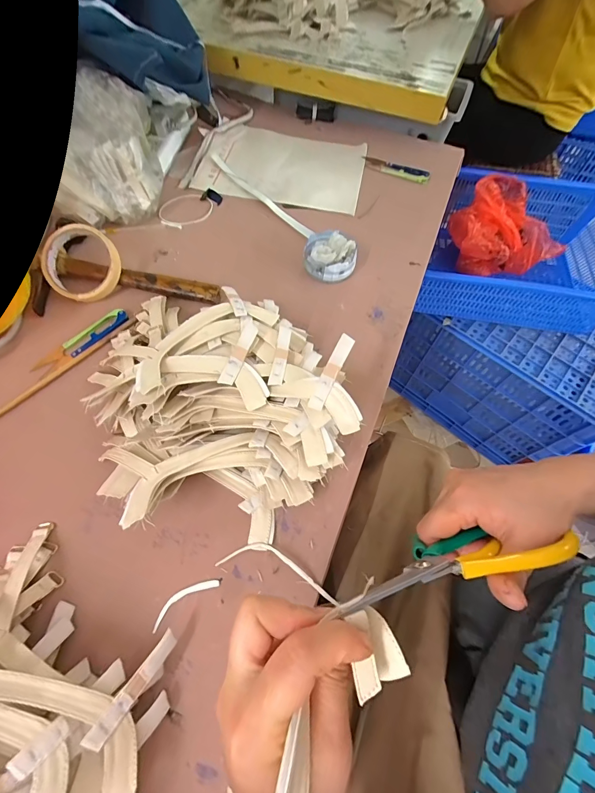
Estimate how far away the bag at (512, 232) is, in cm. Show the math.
Endpoints: (454, 245), (565, 245)
True size ≈ 27.5 cm
Size in the image = 565 - 454 = 111 px
Focal length ≈ 350 px
Depth = focal length × true size / size in the image = 350 × 27.5 / 111 = 86.7 cm
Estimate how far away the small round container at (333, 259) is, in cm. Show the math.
Endpoints: (303, 256), (357, 256)
True size ≈ 7.3 cm
Size in the image = 357 - 303 = 54 px
Depth = focal length × true size / size in the image = 350 × 7.3 / 54 = 47.3 cm
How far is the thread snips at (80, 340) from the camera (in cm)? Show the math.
Endpoints: (36, 370), (124, 309)
True size ≈ 12.5 cm
Size in the image = √((124 - 36)² + (370 - 309)²) = 107 px
Depth = focal length × true size / size in the image = 350 × 12.5 / 107 = 40.9 cm
